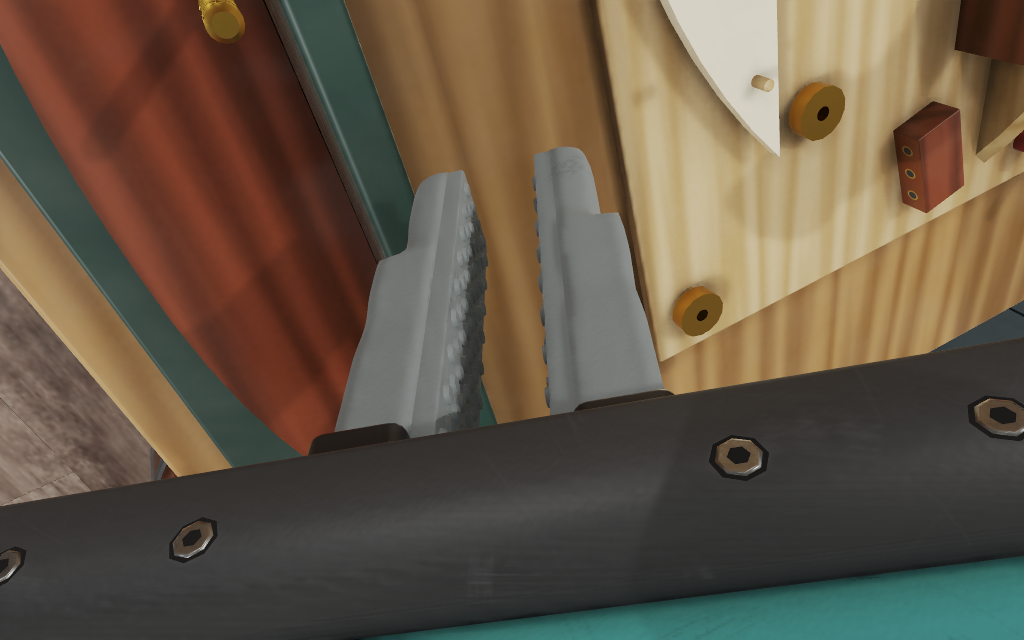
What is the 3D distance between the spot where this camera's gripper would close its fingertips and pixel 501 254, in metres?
0.158

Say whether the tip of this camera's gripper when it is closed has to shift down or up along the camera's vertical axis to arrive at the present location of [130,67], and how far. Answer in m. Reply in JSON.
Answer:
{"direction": "up", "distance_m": 0.029}

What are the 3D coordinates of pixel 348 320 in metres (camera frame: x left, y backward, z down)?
(0.048, -0.205, 0.000)

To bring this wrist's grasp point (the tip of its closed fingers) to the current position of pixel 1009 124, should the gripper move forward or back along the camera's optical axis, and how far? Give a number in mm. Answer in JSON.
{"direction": "forward", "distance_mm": 214}

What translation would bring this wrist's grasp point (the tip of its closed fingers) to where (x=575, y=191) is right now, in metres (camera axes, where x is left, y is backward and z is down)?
(-0.012, 0.024, 0.002)

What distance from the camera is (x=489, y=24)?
0.256m

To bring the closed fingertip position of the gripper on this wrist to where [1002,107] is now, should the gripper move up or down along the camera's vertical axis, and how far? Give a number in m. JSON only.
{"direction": "up", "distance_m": 0.085}

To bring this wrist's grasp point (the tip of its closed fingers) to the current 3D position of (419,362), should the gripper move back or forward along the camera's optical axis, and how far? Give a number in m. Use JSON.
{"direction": "back", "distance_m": 0.051}

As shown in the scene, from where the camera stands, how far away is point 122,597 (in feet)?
0.206

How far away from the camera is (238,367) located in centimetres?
19.9

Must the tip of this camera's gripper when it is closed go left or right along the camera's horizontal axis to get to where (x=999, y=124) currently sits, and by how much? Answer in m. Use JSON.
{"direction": "right", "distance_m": 0.257}

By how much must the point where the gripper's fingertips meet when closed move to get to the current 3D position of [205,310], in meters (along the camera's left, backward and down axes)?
(0.081, -0.036, 0.023)

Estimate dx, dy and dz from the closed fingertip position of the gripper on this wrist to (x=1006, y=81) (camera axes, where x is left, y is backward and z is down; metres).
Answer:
(-0.251, -0.205, -0.095)

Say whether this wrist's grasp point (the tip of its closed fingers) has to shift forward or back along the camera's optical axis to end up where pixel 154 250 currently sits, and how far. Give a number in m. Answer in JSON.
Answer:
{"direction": "forward", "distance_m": 0.023}

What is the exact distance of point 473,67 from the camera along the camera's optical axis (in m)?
0.261

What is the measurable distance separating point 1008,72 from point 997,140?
0.127 feet

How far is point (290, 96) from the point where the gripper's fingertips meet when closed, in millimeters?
62

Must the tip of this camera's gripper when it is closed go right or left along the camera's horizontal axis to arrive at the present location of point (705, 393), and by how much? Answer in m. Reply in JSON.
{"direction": "right", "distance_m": 0.019}

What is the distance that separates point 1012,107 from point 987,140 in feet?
0.079
